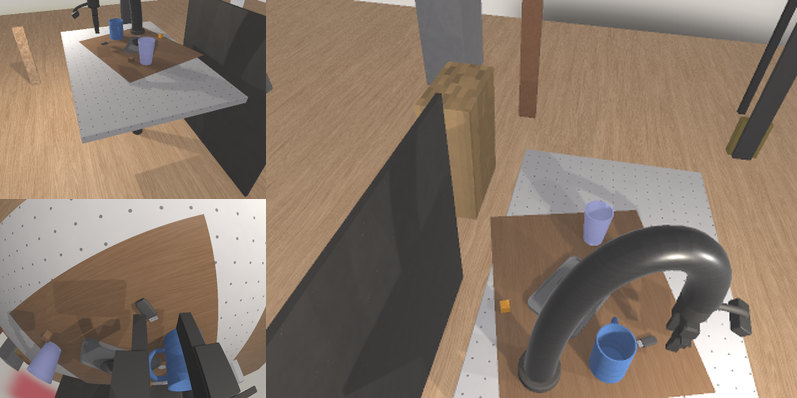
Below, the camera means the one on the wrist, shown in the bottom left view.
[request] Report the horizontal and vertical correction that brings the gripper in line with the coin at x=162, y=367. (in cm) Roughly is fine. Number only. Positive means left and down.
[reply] -4, 24
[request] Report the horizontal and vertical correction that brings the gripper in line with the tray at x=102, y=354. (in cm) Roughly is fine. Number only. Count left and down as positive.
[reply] 11, 18
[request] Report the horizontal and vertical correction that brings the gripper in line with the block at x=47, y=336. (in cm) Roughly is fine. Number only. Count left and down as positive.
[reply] 25, 13
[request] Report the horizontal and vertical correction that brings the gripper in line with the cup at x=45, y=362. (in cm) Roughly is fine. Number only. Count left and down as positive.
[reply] 26, 18
